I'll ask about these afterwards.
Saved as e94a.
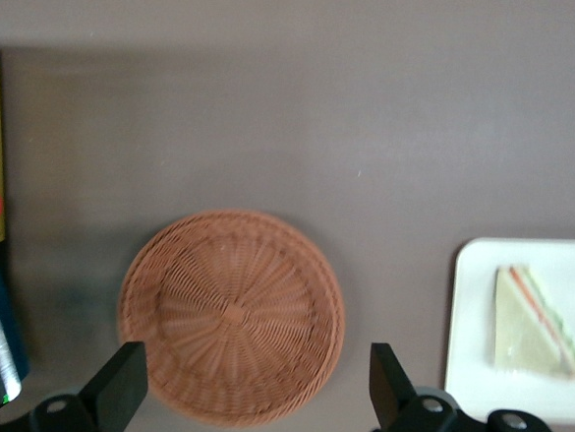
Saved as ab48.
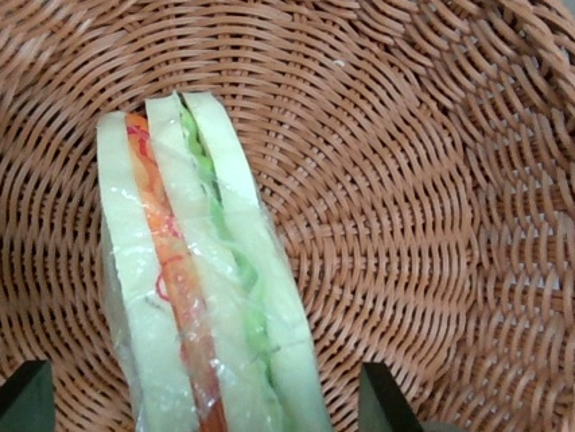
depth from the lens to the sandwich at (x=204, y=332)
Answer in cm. approximately 13.8 centimetres
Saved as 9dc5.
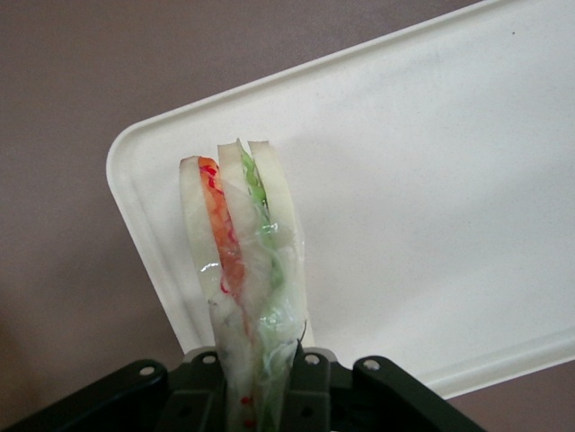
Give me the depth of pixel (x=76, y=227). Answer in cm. approximately 24.6 centimetres
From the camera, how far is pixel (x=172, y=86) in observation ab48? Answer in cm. approximately 20.6 centimetres
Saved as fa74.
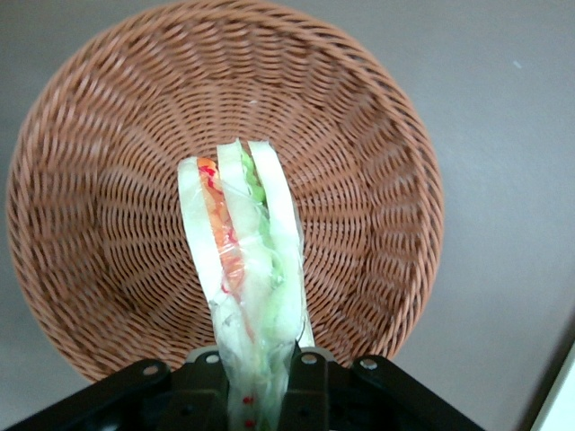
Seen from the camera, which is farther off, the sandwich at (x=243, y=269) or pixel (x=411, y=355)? pixel (x=411, y=355)
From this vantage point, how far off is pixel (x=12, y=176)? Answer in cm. approximately 22.9 centimetres
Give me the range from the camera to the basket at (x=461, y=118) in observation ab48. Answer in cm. approximately 22.2 centimetres
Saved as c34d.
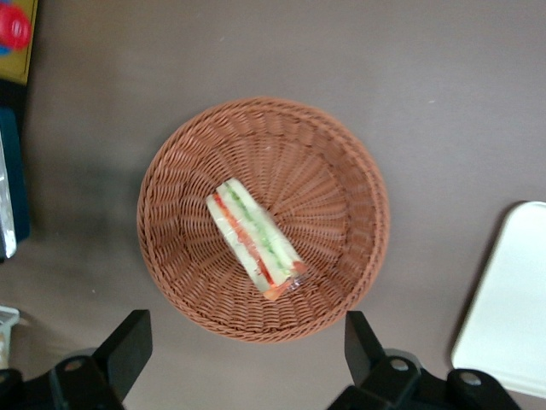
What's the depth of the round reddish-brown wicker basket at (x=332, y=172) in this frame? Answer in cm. approximately 41.2 centimetres
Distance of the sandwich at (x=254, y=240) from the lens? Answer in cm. approximately 34.7 centimetres
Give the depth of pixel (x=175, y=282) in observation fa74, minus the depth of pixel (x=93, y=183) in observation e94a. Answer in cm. -24.6 centimetres
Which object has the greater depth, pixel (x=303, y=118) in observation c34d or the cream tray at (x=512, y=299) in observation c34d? the cream tray at (x=512, y=299) in observation c34d
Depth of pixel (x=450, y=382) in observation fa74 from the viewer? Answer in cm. approximately 30.4 centimetres
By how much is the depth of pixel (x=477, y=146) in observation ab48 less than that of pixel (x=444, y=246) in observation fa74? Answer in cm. 6.5 centimetres
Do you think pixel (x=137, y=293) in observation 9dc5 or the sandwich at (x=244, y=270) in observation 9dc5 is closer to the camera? the sandwich at (x=244, y=270) in observation 9dc5
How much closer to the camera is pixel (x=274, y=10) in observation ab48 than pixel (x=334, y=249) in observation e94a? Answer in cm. 31.6 centimetres
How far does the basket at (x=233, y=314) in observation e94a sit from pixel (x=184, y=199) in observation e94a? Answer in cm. approximately 17.2 centimetres
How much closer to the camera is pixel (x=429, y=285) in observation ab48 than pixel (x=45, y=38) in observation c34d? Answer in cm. 16.8 centimetres
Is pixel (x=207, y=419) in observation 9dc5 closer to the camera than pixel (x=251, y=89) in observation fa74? yes
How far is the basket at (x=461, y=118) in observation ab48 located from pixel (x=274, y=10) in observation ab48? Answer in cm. approximately 8.9 centimetres
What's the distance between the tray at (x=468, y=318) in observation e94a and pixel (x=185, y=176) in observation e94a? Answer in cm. approximately 44.3 centimetres
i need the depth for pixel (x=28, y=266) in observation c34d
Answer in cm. approximately 45.6 centimetres
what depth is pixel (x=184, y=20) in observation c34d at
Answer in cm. approximately 39.2 centimetres
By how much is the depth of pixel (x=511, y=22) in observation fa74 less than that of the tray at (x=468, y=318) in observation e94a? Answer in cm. 26.5 centimetres
